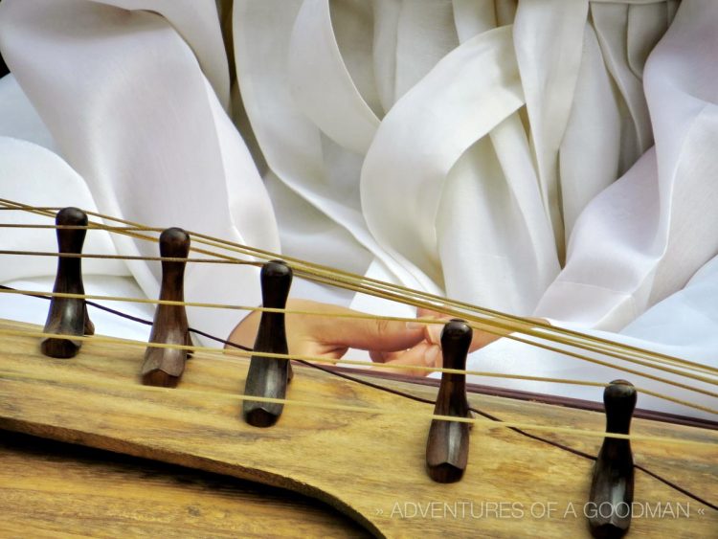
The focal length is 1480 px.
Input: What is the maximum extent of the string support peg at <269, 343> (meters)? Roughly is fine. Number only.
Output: 0.07
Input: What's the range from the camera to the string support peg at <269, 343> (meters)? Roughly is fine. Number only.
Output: 0.60
